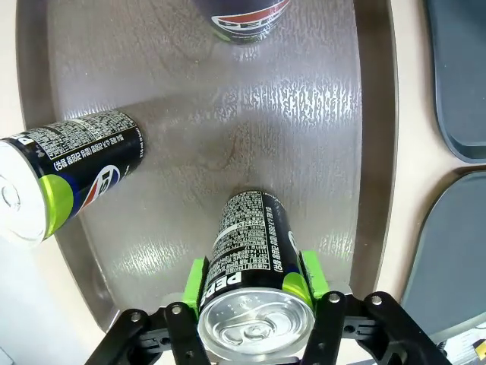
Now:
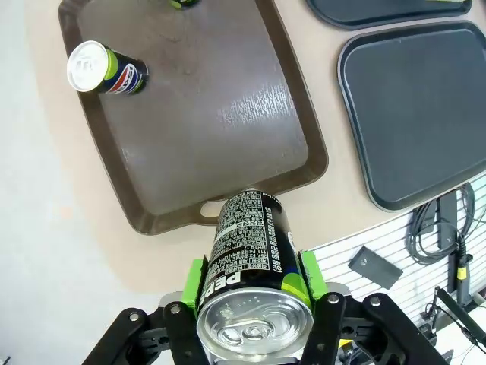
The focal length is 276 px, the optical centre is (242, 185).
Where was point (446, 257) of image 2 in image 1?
hidden
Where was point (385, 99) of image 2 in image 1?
[453, 253]
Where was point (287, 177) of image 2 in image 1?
hidden
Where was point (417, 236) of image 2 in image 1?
hidden
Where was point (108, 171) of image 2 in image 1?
[70, 269]
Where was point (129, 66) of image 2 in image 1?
[102, 174]
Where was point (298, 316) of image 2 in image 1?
moved
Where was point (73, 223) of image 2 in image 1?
[30, 283]
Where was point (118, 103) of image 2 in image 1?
hidden
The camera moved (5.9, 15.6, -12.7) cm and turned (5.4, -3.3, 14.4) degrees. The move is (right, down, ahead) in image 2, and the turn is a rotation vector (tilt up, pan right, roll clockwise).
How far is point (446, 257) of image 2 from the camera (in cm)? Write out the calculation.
Same point in image 1: hidden, so can't triangulate
Depth by eye ≈ 59.4 cm
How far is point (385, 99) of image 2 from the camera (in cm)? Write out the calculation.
Same point in image 1: (453, 253)
Lens distortion: too large to triangulate
Depth by eye ≈ 34.4 cm
